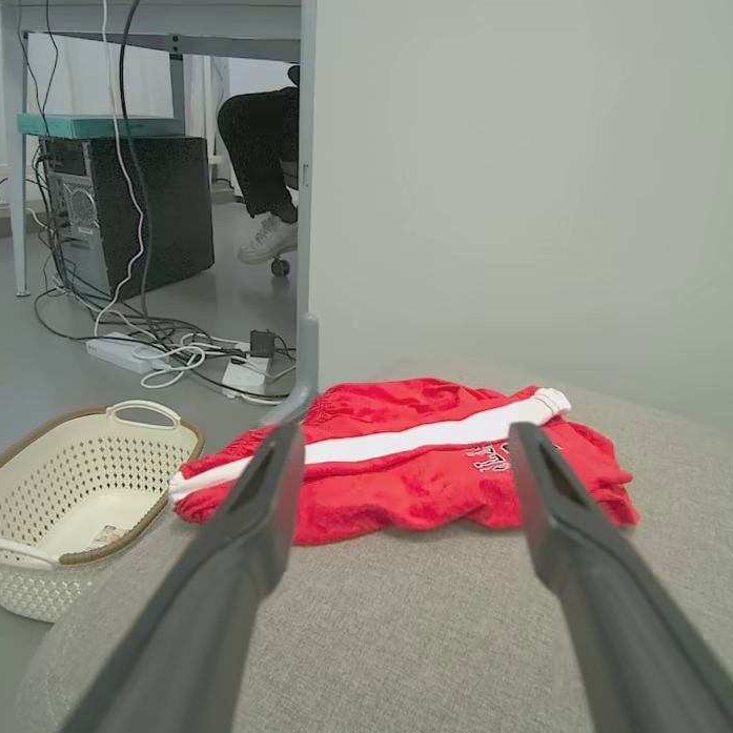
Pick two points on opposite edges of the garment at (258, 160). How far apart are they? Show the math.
Real size ≈ 37.7 cm
Endpoints: (258, 93), (258, 214)
Apparent size = 214 − 93 = 121 px
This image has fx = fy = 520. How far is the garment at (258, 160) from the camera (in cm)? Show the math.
Depth = focal length × real size / apparent size = 520 × 37.7 / 121 = 162.0 cm
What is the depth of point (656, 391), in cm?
77.9
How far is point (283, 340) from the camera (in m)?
1.510
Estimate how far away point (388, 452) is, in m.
0.363
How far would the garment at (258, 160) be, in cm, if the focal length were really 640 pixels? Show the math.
Depth = focal length × real size / apparent size = 640 × 37.7 / 121 = 199.4 cm
